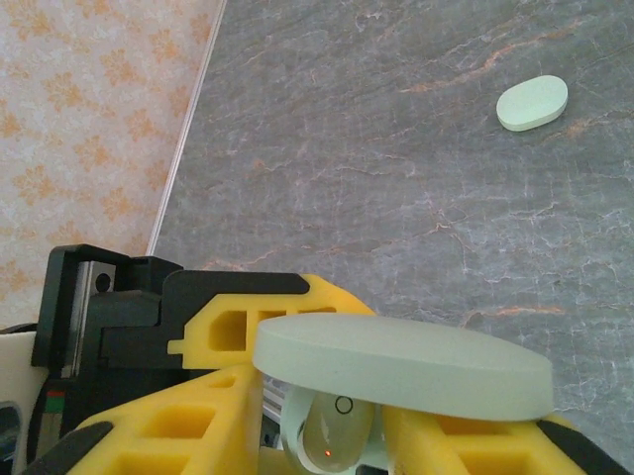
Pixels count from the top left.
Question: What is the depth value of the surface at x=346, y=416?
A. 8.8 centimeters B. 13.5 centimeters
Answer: A. 8.8 centimeters

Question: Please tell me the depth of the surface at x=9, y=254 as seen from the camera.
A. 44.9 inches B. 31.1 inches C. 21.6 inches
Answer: C. 21.6 inches

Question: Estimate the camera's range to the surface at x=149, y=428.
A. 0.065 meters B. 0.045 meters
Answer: A. 0.065 meters

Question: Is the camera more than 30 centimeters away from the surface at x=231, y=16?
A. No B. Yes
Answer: B. Yes

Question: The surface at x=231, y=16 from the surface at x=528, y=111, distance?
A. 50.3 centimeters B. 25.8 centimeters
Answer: A. 50.3 centimeters

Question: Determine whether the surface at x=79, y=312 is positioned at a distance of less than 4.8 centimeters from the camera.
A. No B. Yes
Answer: A. No

